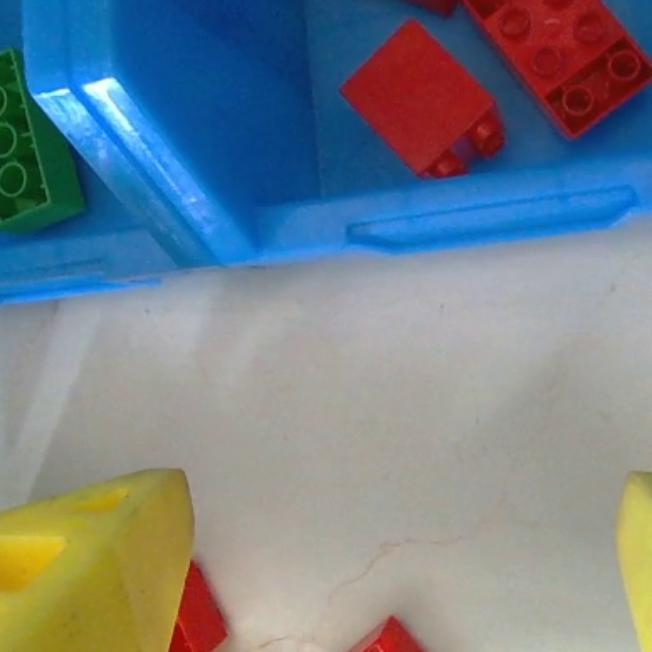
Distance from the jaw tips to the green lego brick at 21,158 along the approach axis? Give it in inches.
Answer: 6.7 inches ahead.
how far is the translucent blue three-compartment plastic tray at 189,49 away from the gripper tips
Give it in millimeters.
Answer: Estimated at 123 millimeters.
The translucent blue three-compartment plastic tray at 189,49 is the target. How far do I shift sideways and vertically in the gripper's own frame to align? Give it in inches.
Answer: Shift 2.1 inches left and 1.9 inches up.
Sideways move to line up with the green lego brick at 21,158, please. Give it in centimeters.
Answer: About 14.5 centimeters left, I think.
